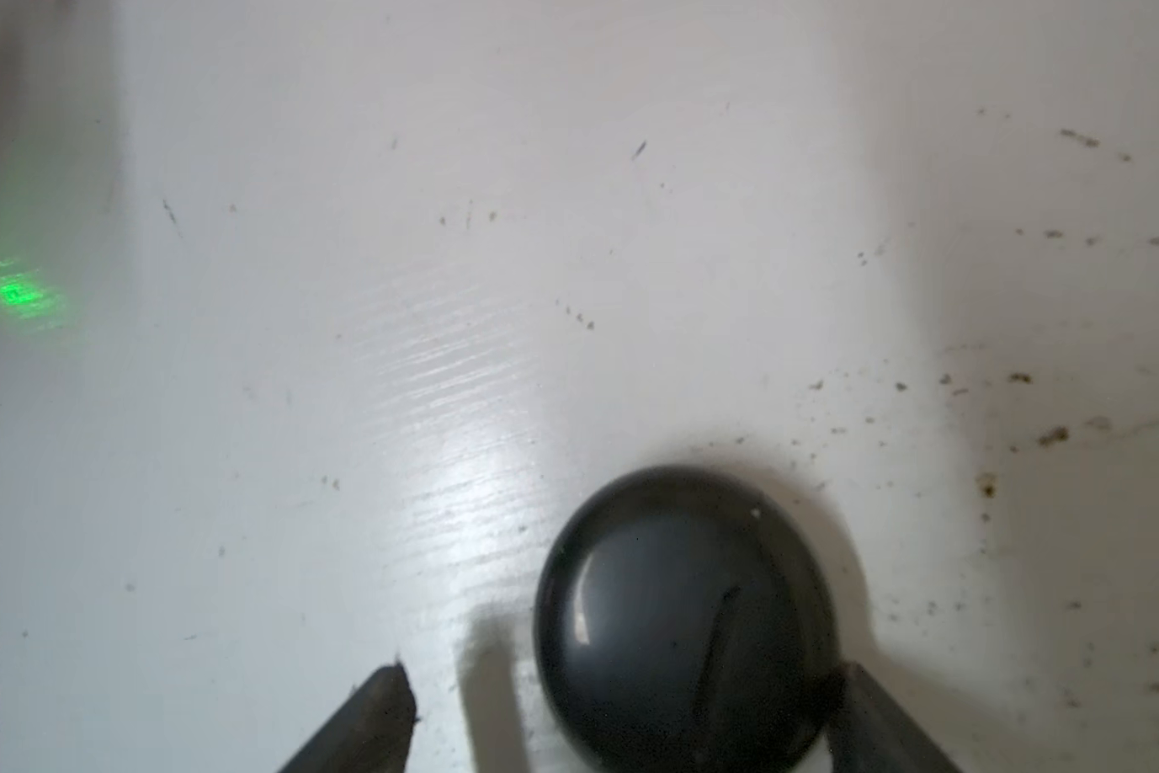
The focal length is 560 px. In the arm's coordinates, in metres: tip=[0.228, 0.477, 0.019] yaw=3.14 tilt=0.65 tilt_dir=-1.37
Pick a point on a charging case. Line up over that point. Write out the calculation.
Charging case: pixel (680, 630)
Going straight down, the gripper lands at: (611, 702)
Offset right in the picture ≈ 0.012 m
Offset up in the picture ≈ 0.013 m
Picture right, in the arm's axes = (cos(yaw), sin(yaw)) = (cos(3.14), sin(3.14)) = (-1.000, 0.002)
Picture up, in the arm's axes = (-sin(yaw), cos(yaw)) = (-0.002, -1.000)
Move = offset right × picture right + offset up × picture up = 0.012 × (-1.000, 0.002) + 0.013 × (-0.002, -1.000) = (-0.012, -0.013) m
Goal = tip + move = (0.228, 0.477) + (-0.012, -0.013) = (0.216, 0.464) m
Distance to move = √((-0.012)² + (-0.013)²) = 0.018 m
Already lined up (within 0.02 m)? 0.018 < 0.02, so yes
